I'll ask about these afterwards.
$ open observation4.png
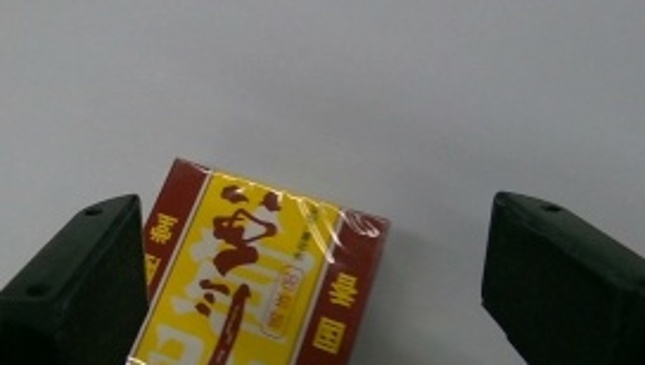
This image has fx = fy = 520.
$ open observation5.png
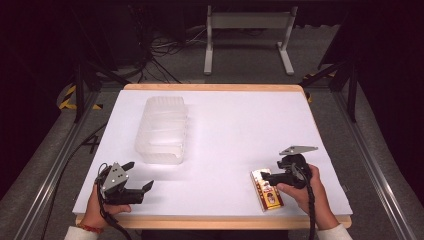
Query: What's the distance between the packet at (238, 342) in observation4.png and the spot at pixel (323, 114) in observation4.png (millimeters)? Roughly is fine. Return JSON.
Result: {"answer_mm": 82}
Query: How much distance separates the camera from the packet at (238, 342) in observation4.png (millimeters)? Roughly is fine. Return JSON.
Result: {"answer_mm": 121}
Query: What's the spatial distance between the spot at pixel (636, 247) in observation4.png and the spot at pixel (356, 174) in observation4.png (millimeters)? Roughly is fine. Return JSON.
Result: {"answer_mm": 82}
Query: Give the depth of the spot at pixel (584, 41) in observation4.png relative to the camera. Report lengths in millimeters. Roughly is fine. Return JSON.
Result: {"answer_mm": 182}
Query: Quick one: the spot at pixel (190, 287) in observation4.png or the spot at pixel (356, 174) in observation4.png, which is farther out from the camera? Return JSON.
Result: {"answer": "spot at pixel (356, 174) in observation4.png"}
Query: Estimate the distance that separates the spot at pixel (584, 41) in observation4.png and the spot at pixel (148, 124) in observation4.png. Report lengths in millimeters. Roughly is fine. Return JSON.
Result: {"answer_mm": 150}
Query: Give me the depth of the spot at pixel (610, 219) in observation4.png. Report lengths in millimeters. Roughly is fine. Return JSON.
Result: {"answer_mm": 158}
